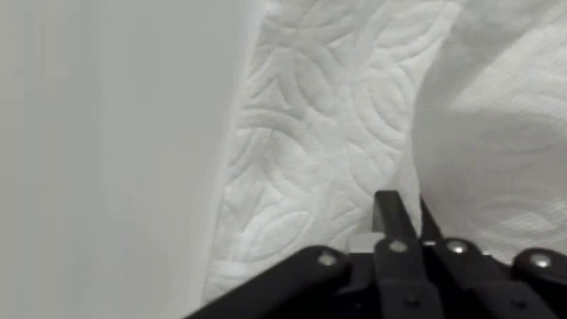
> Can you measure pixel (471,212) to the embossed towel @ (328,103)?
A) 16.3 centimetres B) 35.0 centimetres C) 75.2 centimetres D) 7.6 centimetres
D
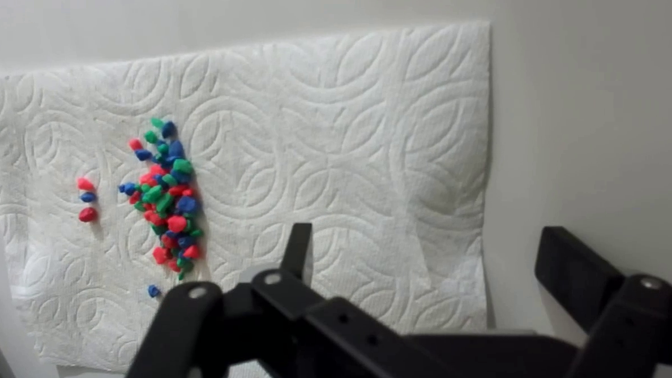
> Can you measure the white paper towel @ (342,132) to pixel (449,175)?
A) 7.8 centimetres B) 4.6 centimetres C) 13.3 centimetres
B
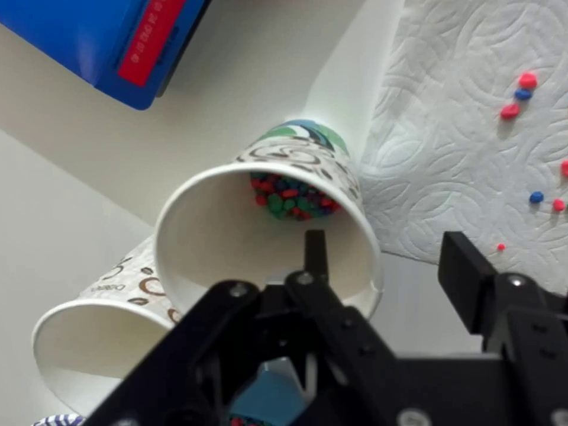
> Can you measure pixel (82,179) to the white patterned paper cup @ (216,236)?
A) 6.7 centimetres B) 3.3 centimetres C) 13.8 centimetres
C
